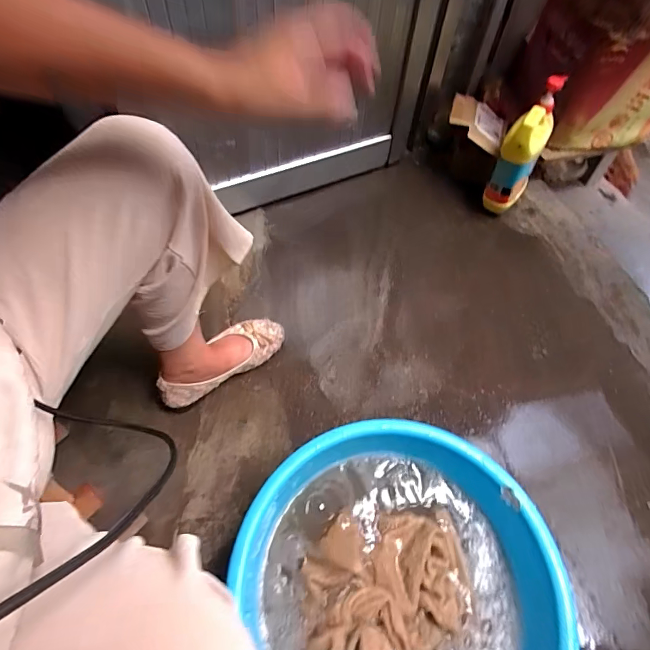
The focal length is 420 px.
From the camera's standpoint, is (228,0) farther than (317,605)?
Yes

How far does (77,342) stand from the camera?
442 millimetres

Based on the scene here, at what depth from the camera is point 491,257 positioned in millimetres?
900

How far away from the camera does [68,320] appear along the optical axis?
42.0cm

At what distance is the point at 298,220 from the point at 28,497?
0.837 meters

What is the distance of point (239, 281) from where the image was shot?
865mm

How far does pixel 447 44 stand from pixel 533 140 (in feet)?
1.046

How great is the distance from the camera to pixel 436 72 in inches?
38.30

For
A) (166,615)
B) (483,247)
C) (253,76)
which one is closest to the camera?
(166,615)

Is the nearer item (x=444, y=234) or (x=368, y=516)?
(x=368, y=516)

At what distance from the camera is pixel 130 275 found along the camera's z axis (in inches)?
17.34

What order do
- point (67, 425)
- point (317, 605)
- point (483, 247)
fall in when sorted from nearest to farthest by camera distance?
point (317, 605) → point (67, 425) → point (483, 247)

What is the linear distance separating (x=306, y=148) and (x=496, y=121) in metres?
0.467

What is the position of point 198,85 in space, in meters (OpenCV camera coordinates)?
(-0.100, -0.188, 0.330)

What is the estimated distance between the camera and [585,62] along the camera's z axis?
84.4 centimetres

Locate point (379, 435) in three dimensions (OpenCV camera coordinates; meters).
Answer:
(0.074, 0.150, 0.566)

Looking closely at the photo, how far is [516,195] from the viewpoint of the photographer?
0.935m

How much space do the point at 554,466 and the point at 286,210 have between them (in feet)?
2.441

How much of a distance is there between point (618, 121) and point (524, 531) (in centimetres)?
92.9

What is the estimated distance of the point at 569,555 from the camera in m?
0.614

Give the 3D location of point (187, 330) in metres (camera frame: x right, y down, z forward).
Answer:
(-0.186, 0.007, 0.567)

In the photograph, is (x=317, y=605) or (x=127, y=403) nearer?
(x=317, y=605)

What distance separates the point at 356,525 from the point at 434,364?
1.076ft
